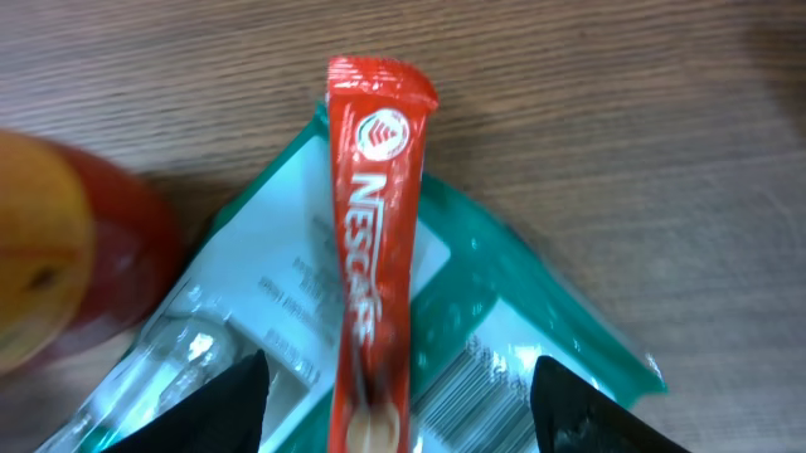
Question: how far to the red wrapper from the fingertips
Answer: Approximately 2.8 inches.

